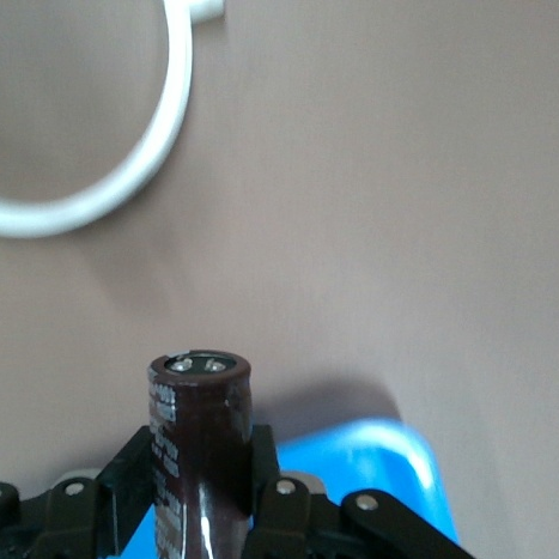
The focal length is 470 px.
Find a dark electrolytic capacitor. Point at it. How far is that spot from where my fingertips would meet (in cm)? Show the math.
Where the fingertips would meet: pixel (202, 467), depth ≈ 16.4 cm
Dark electrolytic capacitor: pixel (199, 388), depth ≈ 12.3 cm
Forward = object depth - fingertip depth = 12.3 - 16.4 = -4.1 cm
Right of the fingertips ≈ 0.2 cm
Down from the fingertips ≈ -3.7 cm
Total distance = √(forward² + right² + down²) = √((-4.1)² + 0.2² + (-3.7)²) = 5.5 cm
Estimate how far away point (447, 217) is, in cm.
24.4
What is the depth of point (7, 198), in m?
0.24
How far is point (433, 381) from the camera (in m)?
0.27
